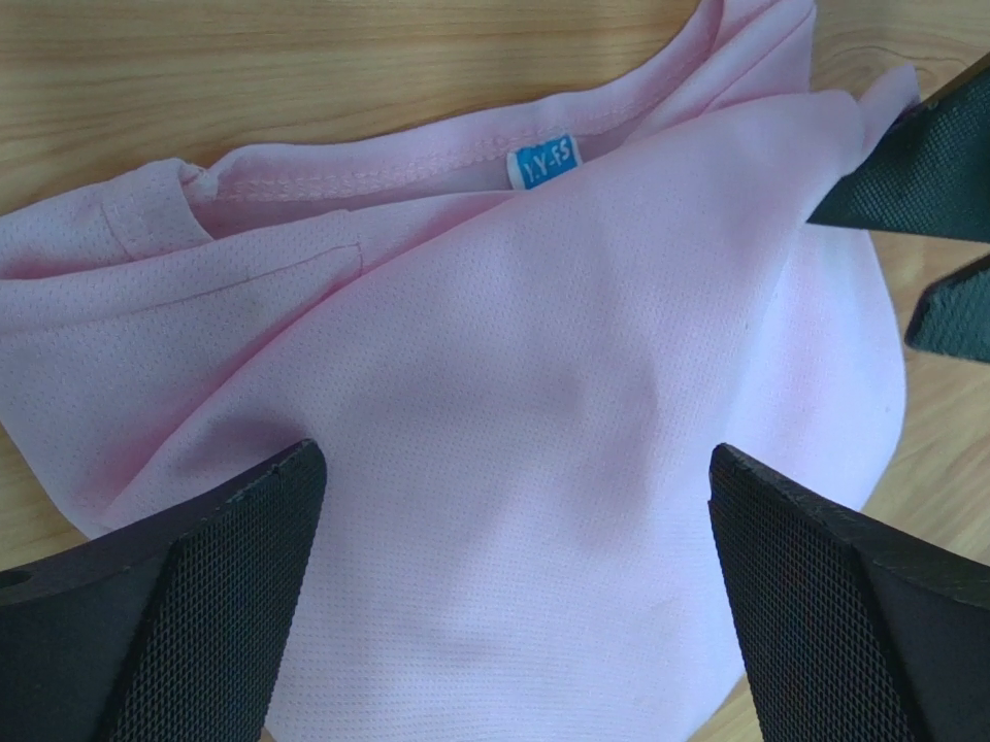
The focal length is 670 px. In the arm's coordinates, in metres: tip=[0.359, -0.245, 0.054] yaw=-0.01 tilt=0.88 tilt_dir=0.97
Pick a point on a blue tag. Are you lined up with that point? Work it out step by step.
Blue tag: at (537, 163)
Spot straight below the gripper: (477, 445)
Gap right in the picture: about 0.029 m
Gap up in the picture: about 0.070 m
Picture right, in the arm's axes = (cos(yaw), sin(yaw)) = (cos(-0.01), sin(-0.01)) = (1.000, -0.010)
Picture up, in the arm's axes = (-sin(yaw), cos(yaw)) = (0.010, 1.000)
Move = gap right * picture right + gap up * picture up = 0.029 * (1.000, -0.010) + 0.070 * (0.010, 1.000) = (0.030, 0.070) m
Goal = tip + move = (0.359, -0.245) + (0.030, 0.070) = (0.389, -0.175) m
Length of the move = sqrt(0.030^2 + 0.070^2) = 0.076 m
Lined up (within 0.02 m)? 0.076 >= 0.02, so no
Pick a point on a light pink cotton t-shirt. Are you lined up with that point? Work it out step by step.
Light pink cotton t-shirt: at (520, 343)
Spot straight below the gripper: (477, 445)
Gap right in the picture: about 0.010 m
Gap up in the picture: about 0.025 m
Picture right, in the arm's axes = (cos(yaw), sin(yaw)) = (cos(-0.01), sin(-0.01)) = (1.000, -0.010)
Picture up, in the arm's axes = (-sin(yaw), cos(yaw)) = (0.010, 1.000)
Move = gap right * picture right + gap up * picture up = 0.010 * (1.000, -0.010) + 0.025 * (0.010, 1.000) = (0.010, 0.025) m
Goal = tip + move = (0.359, -0.245) + (0.010, 0.025) = (0.369, -0.220) m
Length of the move = sqrt(0.010^2 + 0.025^2) = 0.027 m
Lined up (within 0.02 m)? 0.027 >= 0.02, so no
